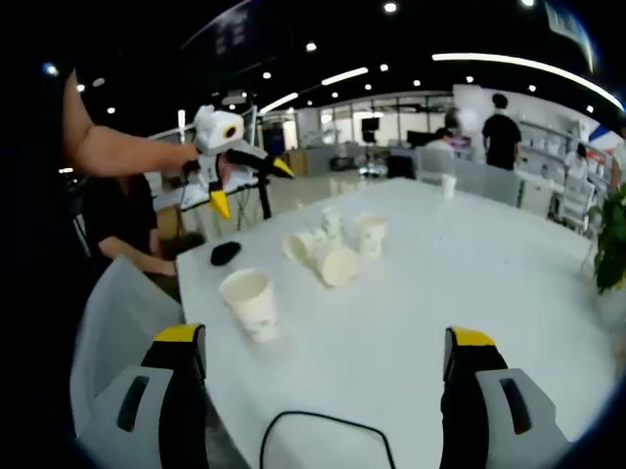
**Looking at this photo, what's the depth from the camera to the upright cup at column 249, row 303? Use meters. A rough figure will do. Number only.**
0.23

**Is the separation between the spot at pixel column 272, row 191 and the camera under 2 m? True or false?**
false

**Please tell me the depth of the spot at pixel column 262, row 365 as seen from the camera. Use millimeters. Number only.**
232

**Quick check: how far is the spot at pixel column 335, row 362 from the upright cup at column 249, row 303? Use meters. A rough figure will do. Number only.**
0.13

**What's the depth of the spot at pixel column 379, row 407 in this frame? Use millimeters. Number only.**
167

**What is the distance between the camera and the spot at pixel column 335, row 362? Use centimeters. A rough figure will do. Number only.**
23

